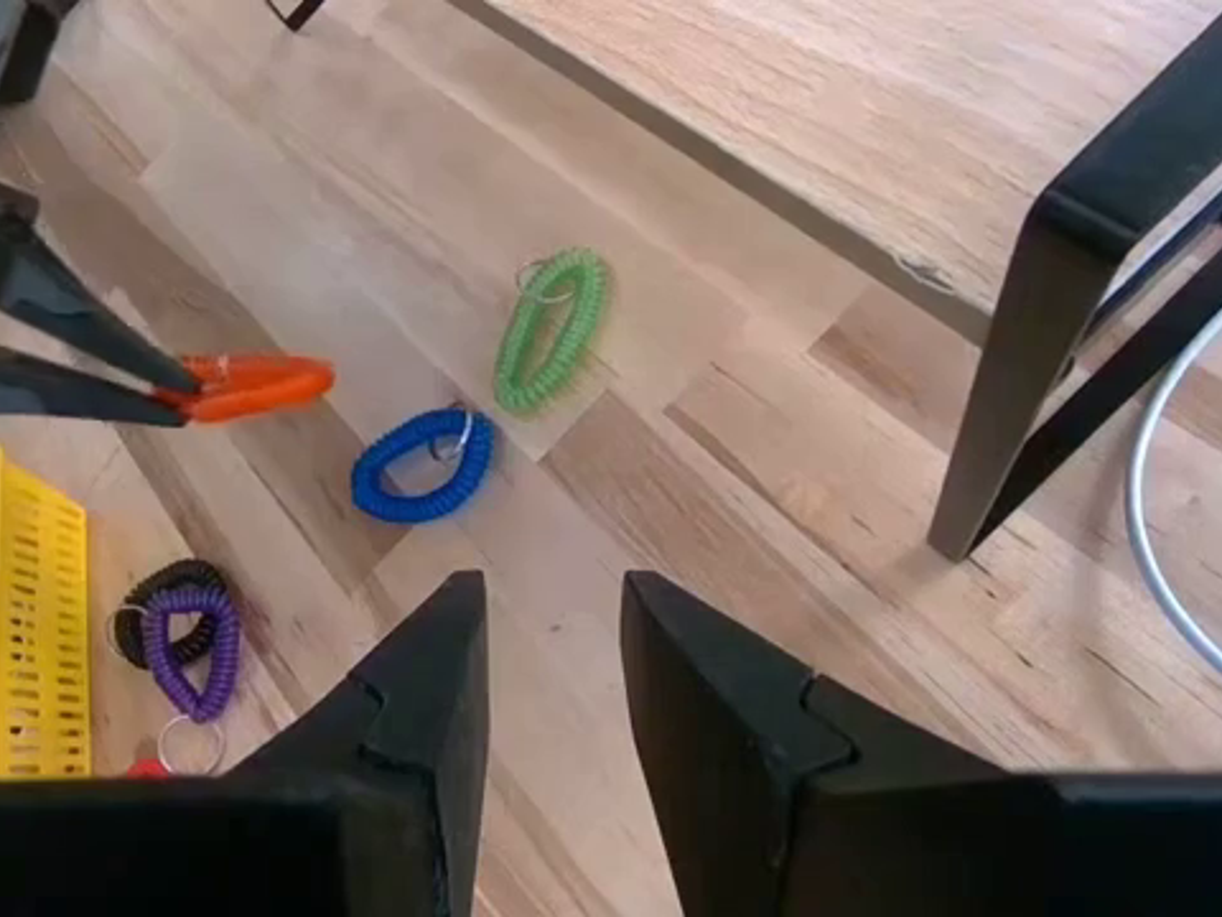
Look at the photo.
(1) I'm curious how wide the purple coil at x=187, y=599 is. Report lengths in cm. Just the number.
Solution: 3.8
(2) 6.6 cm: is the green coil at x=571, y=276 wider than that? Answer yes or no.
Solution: no
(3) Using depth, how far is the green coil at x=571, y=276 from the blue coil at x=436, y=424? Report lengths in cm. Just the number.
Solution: 7.7
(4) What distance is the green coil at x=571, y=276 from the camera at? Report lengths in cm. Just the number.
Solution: 31.9
